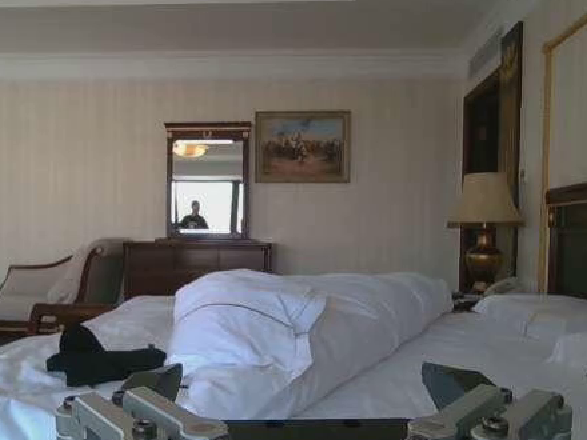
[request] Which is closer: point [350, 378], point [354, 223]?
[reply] point [350, 378]
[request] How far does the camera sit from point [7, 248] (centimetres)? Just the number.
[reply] 455
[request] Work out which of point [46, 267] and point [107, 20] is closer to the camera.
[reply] point [107, 20]
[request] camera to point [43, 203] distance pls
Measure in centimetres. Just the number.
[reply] 456
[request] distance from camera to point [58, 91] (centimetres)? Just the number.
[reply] 459
